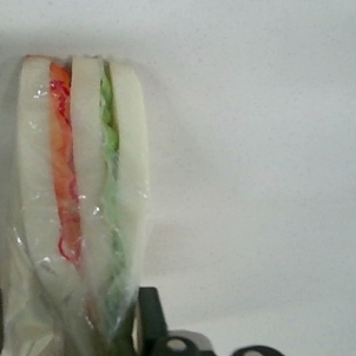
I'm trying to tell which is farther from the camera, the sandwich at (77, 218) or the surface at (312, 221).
surface at (312, 221)
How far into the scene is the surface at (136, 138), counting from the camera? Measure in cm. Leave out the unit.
17.0
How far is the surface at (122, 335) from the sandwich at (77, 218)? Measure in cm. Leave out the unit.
3.9
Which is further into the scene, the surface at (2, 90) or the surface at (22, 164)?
surface at (2, 90)
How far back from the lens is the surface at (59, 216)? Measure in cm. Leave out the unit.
14.9
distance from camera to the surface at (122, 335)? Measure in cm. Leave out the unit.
14.5
